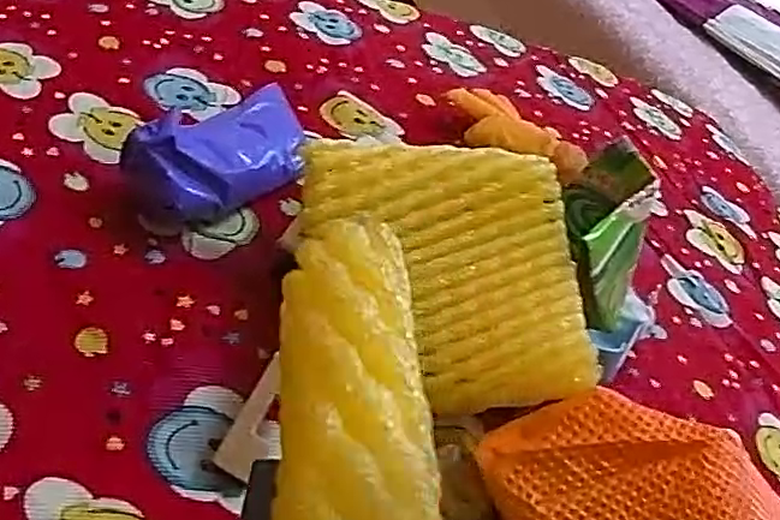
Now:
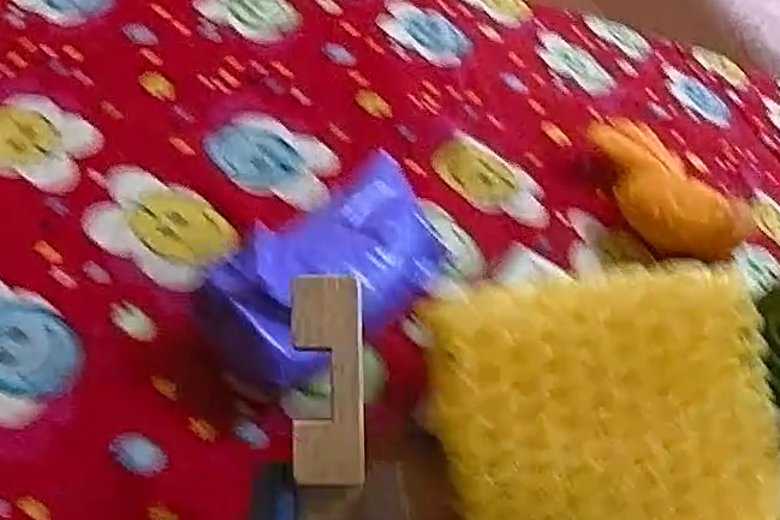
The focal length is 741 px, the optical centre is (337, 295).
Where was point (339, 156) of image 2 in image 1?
[242, 94]
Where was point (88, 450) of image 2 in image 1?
[33, 254]
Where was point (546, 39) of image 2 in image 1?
[430, 36]
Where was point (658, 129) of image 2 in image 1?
[518, 104]
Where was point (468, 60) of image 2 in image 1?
[358, 44]
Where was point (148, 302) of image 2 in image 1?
[88, 170]
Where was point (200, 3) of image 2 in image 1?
out of view
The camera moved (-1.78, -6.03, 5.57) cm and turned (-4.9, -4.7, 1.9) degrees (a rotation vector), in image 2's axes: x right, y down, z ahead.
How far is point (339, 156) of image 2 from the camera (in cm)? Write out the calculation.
Same point in image 1: (242, 94)
Lens distortion: small
Corrected for the turn = (242, 94) rotated by (4.9, 4.7, -1.9) degrees = (294, 28)
Disparity in y = 28 - 156 = -128 px
Pixels from centre = 28 - 295 = -267 px
Depth = (focal length * move down - pixels from centre * move ahead) / disparity = (741 * (-6.03) - (-267) * 5.57) / (-128) = (-4468.23 - (-1487.19)) / (-128) = -2981.04 / (-128) = 23.3 cm
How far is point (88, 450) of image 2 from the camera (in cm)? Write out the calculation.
Same point in image 1: (33, 254)
Lens distortion: too large to triangulate
Estimated depth: about 15.2 cm
